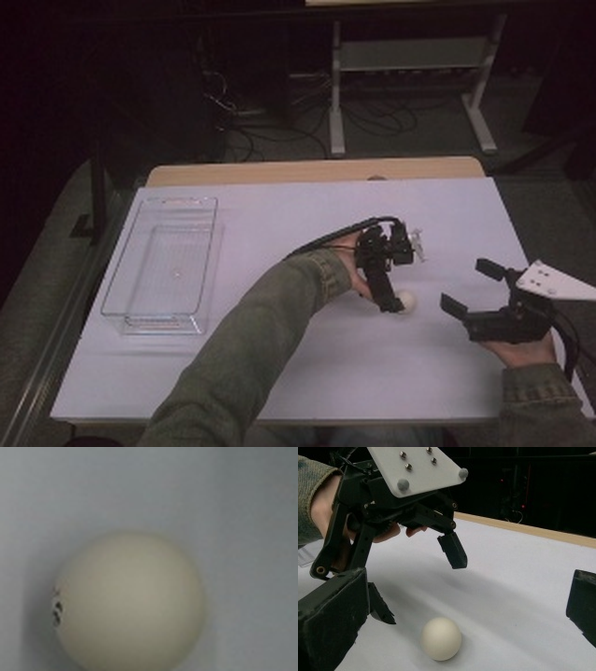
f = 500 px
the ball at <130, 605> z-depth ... 12.0 cm
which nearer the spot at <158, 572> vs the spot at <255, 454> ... The spot at <158, 572>
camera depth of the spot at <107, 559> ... 12.5 cm
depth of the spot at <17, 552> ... 15.7 cm
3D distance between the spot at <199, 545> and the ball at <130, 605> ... 5.2 cm
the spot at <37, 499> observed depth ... 16.2 cm
